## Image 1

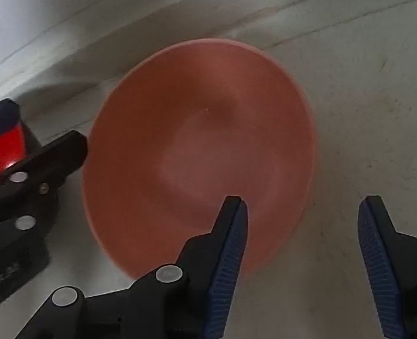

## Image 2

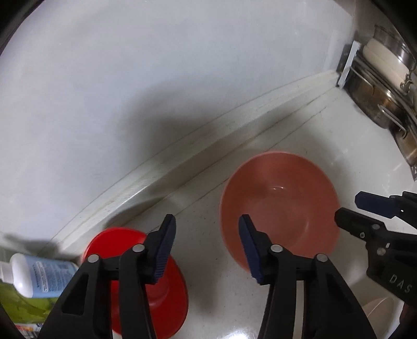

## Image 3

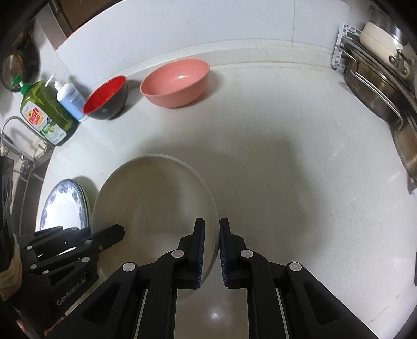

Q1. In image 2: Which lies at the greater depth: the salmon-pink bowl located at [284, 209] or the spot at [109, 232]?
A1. the salmon-pink bowl located at [284, 209]

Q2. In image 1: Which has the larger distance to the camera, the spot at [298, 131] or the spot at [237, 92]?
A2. the spot at [237, 92]

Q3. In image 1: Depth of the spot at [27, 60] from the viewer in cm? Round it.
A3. 25 cm

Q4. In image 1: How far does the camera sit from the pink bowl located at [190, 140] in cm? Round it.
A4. 21 cm

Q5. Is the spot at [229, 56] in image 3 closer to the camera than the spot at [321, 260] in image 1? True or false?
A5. false

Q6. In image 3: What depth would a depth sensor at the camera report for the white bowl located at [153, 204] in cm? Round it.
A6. 16 cm

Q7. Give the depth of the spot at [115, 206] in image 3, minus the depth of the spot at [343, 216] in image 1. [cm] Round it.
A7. -4 cm

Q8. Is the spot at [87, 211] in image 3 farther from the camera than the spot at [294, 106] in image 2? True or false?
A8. false

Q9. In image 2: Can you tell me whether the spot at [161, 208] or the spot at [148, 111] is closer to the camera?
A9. the spot at [148, 111]

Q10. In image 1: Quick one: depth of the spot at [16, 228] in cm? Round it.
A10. 11 cm

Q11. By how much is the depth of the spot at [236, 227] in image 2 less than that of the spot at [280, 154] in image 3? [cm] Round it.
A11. 5 cm

